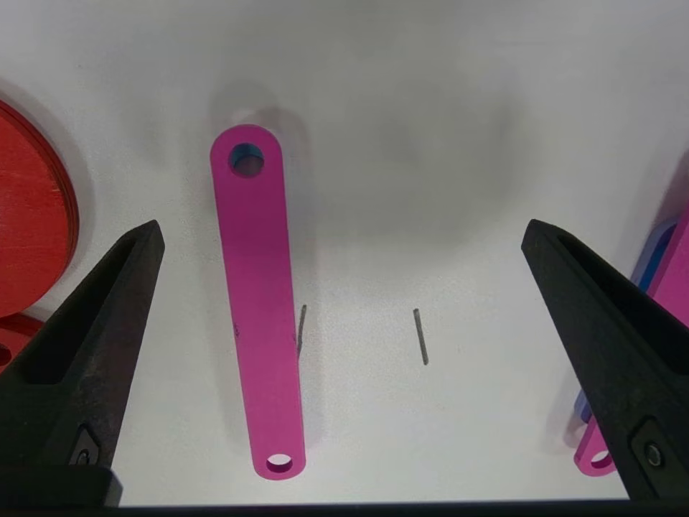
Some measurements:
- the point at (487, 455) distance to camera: 199 millimetres
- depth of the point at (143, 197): 135 millimetres
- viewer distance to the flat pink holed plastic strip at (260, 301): 144 millimetres
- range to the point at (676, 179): 159 millimetres
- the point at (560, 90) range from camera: 141 millimetres
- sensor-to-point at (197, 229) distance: 141 millimetres
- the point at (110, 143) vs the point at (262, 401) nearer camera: the point at (110, 143)
